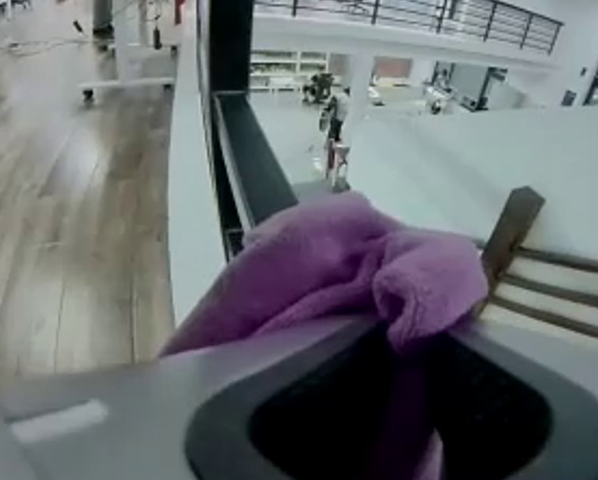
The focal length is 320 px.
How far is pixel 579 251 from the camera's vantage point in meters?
1.156

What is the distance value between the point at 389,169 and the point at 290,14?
282.1 centimetres

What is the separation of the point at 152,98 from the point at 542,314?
241.5 cm

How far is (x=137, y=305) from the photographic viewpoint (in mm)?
851

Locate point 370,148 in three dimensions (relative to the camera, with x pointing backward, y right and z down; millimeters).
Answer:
(-2872, 635, -840)

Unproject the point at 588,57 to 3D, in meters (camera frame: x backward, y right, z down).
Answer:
(-4.045, 5.725, -3.526)

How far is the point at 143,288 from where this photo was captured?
88.7 cm

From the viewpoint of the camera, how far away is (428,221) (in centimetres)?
223.9

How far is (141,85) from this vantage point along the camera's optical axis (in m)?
1.781

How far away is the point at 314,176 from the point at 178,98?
427.6cm

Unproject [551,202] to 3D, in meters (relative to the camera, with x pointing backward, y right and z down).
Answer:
(-1.246, 1.202, -0.127)

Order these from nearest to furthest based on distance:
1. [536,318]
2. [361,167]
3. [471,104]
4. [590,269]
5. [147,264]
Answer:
[147,264] < [590,269] < [536,318] < [361,167] < [471,104]

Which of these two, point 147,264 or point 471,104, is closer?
point 147,264

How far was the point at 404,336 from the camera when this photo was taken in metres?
0.088

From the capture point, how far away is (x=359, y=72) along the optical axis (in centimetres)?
425.5

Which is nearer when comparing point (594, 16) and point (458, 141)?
point (458, 141)

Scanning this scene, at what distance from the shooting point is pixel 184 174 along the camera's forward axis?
1046 mm

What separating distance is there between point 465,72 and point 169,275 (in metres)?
9.507

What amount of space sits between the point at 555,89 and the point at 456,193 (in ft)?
20.262

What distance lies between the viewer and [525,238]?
1452mm

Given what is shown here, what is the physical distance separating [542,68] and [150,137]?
24.126ft

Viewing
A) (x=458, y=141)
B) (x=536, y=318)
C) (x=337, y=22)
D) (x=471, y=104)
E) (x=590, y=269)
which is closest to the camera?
(x=590, y=269)

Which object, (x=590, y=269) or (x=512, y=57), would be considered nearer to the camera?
(x=590, y=269)
